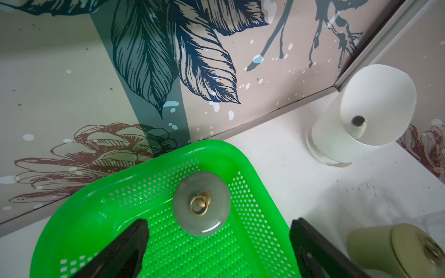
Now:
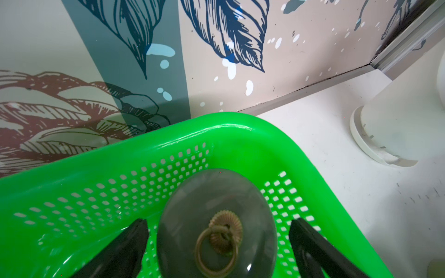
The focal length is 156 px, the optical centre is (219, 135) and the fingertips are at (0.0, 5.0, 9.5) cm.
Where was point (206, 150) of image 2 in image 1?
[197, 161]
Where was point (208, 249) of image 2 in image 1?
[195, 205]
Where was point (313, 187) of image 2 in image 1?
[252, 179]
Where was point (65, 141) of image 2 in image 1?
[114, 158]
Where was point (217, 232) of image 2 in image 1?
[199, 198]
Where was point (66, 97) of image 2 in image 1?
[119, 134]
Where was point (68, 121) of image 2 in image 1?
[118, 147]
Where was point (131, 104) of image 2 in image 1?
[153, 133]
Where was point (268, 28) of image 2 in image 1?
[238, 80]
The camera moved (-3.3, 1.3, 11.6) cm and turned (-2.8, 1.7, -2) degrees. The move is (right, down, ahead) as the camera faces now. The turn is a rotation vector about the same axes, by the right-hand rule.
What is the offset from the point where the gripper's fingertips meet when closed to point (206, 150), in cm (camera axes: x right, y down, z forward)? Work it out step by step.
Match in image 1: (197, 161)
Lens distortion: small
Without the rotation = (197, 161) rotated by (2.8, -1.7, 2) degrees = (192, 152)
Shift in x = 192 − 206 = -14 px
Pixels from centre = 192 − 219 = -27 px
Depth = (focal length × move right − pixels from centre × move ahead) ÷ shift = (156 × (-3.3) − (-27) × 11.6) ÷ (-14) = (-514.8 − (-313.2)) ÷ (-14) = -201.6 ÷ (-14) = 14.4 cm
Right of the camera = (x − centre x) × depth ÷ focal length = (206 − 219) × 14.4 ÷ 156 = -1.2 cm
Down from the camera = (y − centre y) × depth ÷ focal length = (150 − 135) × 14.4 ÷ 156 = 1.4 cm
Offset = (right, down, depth) − fingertips = (-1.2, 1.4, 14.4) − (0.0, 5.0, 9.5) = (-1.2, -3.6, 4.9) cm
Is that point where the fingertips would close? no
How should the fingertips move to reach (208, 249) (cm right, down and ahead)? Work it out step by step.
Match in image 1: (195, 205)
Lens distortion: small
Without the rotation = (195, 205) rotated by (2.8, -1.7, 2) degrees = (189, 195)
Shift in y = 195 − 249 = -54 px
Pixels from centre = 195 − 135 = 60 px
Depth = (focal length × move down − pixels from centre × move ahead) ÷ shift = (156 × 1.3 − 60 × 11.6) ÷ (-54) = (202.8 − 696) ÷ (-54) = -493.2 ÷ (-54) = 9.1 cm
Right of the camera ≈ -0.6 cm
Down from the camera ≈ 6.2 cm
Offset = (right, down, depth) − fingertips = (-0.6, 6.2, 9.1) − (0.0, 5.0, 9.5) = (-0.6, 1.2, -0.4) cm
Is that point where the fingertips would close? yes
